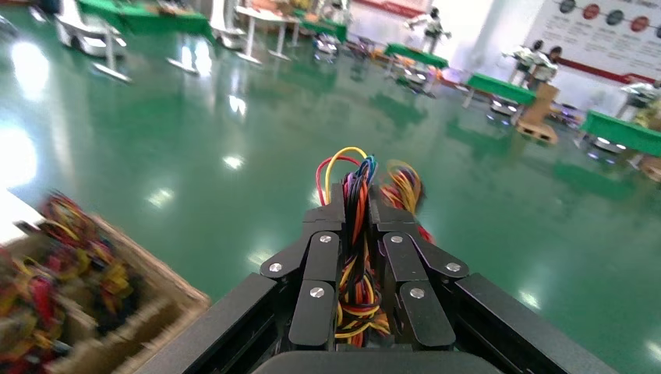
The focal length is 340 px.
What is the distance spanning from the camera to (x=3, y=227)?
0.790 m

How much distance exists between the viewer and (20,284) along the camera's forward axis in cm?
43.5

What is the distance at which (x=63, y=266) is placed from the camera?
458 mm

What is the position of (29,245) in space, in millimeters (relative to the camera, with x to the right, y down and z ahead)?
(-410, 73, 454)

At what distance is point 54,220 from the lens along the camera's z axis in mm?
468

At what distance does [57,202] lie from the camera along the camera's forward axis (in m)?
0.472

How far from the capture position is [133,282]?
1.690ft

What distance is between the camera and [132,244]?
1.623ft

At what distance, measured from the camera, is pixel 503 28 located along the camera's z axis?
5439mm

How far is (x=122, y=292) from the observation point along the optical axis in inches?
19.99

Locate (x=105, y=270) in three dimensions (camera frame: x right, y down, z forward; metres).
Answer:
(-0.336, 0.118, 0.499)

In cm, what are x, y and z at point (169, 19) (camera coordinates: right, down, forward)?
(-160.3, -168.0, 330.9)
